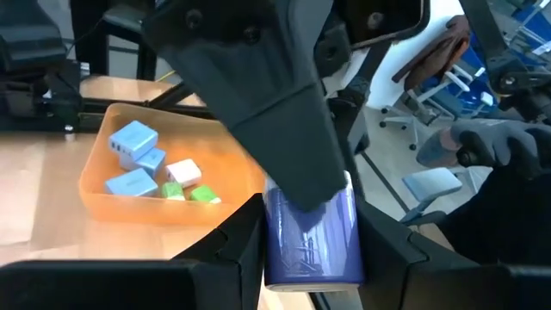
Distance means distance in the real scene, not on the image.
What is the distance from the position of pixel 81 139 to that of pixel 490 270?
54.3 cm

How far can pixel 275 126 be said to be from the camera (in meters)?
0.077

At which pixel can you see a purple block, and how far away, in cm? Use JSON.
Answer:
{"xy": [312, 234], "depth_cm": 7.8}

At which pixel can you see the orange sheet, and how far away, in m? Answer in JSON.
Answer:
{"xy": [116, 203], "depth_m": 0.348}

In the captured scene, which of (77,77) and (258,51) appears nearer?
(258,51)

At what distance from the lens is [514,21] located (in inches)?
110.95

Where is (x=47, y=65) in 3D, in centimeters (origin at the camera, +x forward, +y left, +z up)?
(37.6, 31.4, 12.5)

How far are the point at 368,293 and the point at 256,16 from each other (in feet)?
0.285

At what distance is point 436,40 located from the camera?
2.519 meters

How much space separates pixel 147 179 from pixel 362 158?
2.226 meters

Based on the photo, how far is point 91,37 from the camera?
26.78 inches

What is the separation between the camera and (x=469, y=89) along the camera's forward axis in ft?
9.300

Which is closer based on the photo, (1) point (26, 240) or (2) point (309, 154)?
(2) point (309, 154)

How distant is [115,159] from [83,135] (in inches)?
3.26

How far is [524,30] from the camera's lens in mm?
2854

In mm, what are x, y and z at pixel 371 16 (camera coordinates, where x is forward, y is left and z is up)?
(140, -47, 71)

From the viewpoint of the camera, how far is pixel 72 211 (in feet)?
1.203

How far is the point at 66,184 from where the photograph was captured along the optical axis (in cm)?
38.9
